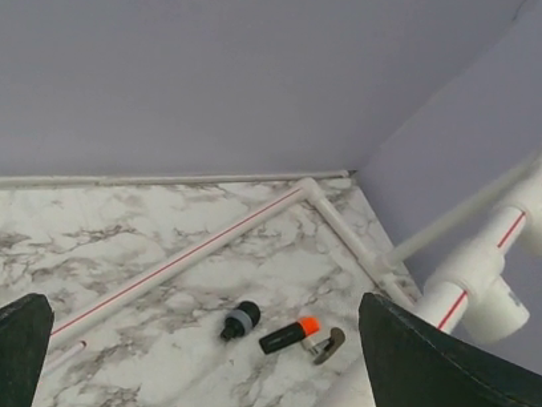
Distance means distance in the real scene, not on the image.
The direct distance between pixel (384,186) and pixel (290,397) works out to 515 mm.
Looking at pixel (24,402) and pixel (96,89), the camera sits closer to pixel (24,402).
In the real scene, pixel (24,402) and pixel (376,138) are separated by 949 mm, point to point.
From pixel (69,108) to pixel (338,278) it is 507 mm.
